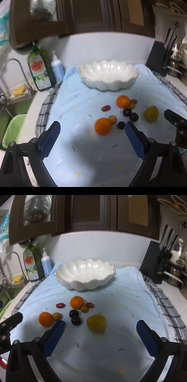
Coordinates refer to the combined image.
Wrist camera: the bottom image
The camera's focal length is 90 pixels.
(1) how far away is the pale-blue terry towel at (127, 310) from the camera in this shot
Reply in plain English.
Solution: About 26.0 cm.
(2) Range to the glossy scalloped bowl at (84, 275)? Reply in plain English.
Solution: 47.2 cm, roughly.
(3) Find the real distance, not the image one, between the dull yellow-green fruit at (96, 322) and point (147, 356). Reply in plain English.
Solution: roughly 14.9 cm
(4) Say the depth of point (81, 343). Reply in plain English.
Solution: Point (81, 343) sits about 17.9 cm away.
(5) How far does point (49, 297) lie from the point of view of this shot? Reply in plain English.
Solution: That's 33.1 cm.
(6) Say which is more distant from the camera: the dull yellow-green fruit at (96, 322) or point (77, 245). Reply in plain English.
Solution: Point (77, 245) lies farther out.
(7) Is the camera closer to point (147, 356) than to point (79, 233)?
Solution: yes
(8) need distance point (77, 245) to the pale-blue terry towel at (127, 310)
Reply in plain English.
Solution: ~44.8 cm
